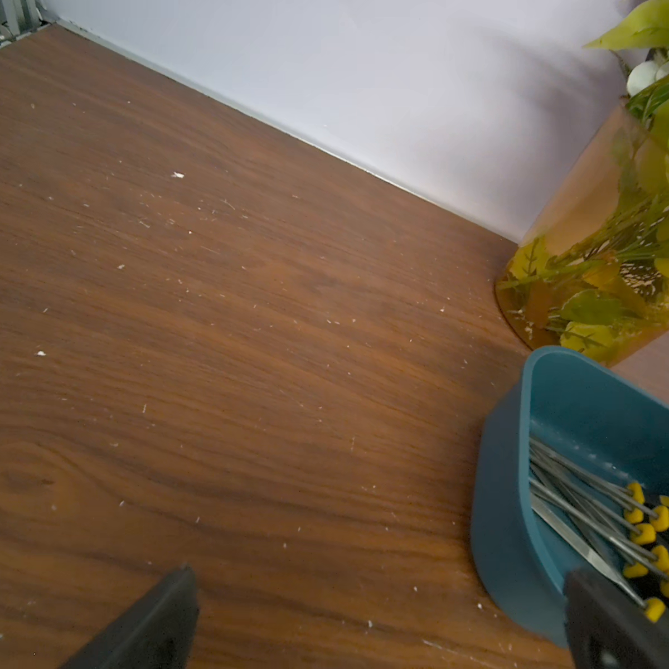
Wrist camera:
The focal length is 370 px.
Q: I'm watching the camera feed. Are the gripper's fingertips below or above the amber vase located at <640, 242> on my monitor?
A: below
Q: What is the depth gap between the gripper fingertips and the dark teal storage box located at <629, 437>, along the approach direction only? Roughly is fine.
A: around 17 cm
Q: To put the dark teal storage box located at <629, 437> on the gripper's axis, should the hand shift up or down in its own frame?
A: down
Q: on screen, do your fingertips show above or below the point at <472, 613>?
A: above
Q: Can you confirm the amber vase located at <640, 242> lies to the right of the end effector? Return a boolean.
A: true
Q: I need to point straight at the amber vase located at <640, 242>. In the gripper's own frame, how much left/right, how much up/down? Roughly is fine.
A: right 20 cm and up 4 cm
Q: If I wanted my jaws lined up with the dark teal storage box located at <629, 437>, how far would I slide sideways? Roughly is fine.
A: right 19 cm
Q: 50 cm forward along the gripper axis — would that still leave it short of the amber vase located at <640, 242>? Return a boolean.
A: false
